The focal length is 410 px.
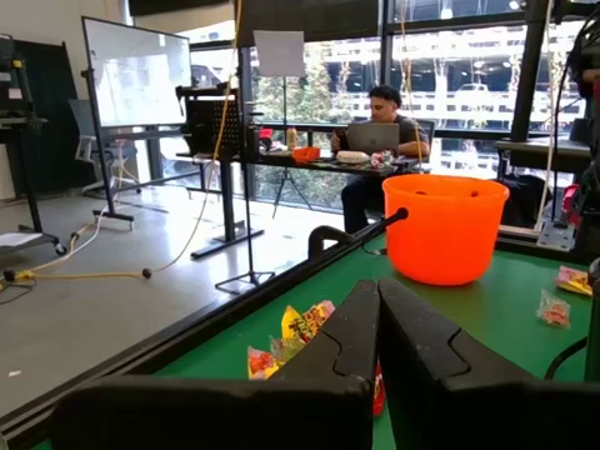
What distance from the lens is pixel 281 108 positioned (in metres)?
3.67

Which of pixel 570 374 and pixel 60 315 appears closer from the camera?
pixel 570 374

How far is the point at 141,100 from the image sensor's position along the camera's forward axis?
11.781ft

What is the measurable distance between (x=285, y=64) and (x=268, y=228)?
4.452 feet

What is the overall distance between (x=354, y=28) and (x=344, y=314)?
3.62 m

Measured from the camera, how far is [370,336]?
0.07 metres

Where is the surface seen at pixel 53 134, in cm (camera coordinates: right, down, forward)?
(-245.2, -90.2, 416.5)

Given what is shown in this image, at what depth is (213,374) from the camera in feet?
1.25

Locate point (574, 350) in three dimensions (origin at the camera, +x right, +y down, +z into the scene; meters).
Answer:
(0.281, 0.129, 0.393)

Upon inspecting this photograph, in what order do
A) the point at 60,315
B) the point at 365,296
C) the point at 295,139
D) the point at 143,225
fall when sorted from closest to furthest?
the point at 365,296, the point at 60,315, the point at 295,139, the point at 143,225

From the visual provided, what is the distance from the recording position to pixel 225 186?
3025 mm

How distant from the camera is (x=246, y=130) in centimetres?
237.9

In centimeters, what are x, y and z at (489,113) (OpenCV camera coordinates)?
(145.2, -85.8, 301.4)

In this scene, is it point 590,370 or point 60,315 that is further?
point 60,315

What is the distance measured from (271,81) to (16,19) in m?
2.40

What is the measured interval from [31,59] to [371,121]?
11.392 ft

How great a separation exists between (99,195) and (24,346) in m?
2.91

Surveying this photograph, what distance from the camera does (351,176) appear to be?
293.0 centimetres

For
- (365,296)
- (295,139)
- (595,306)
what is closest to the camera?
(365,296)

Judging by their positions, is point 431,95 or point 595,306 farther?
point 431,95

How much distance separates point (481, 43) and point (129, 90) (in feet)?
9.39

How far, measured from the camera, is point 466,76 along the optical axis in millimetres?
3031

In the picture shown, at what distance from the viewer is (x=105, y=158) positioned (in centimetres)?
362.9
